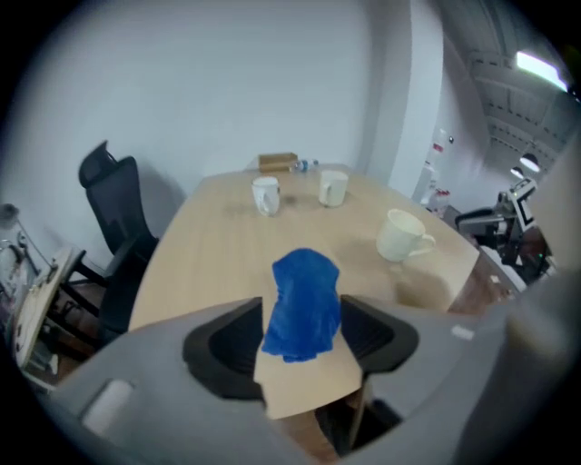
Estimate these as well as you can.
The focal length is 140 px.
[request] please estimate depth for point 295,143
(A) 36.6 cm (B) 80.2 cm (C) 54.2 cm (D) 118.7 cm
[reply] (B)
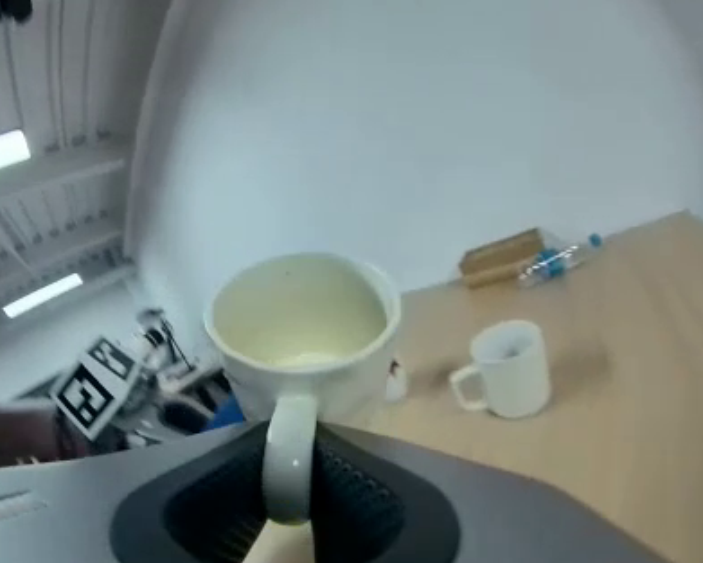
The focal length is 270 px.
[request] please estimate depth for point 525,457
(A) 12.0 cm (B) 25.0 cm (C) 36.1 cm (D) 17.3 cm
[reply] (B)
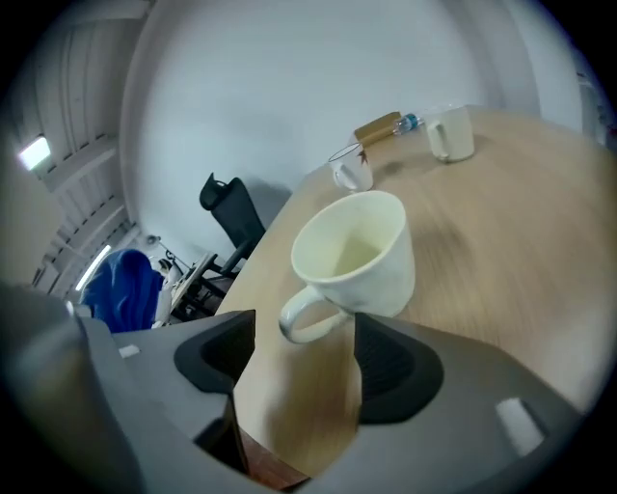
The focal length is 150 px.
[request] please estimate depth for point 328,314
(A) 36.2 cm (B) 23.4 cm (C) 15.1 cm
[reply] (C)
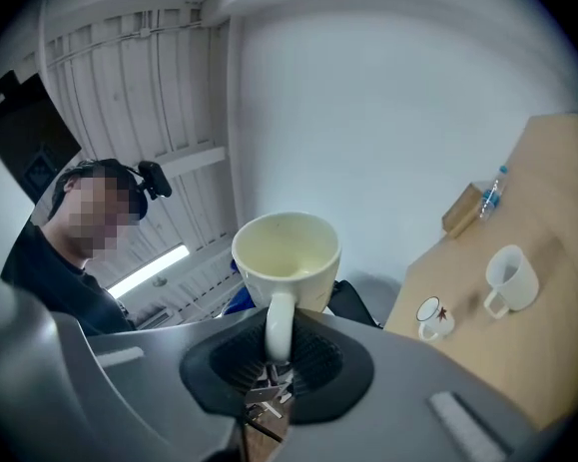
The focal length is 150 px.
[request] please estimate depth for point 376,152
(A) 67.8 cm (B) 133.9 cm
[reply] (A)
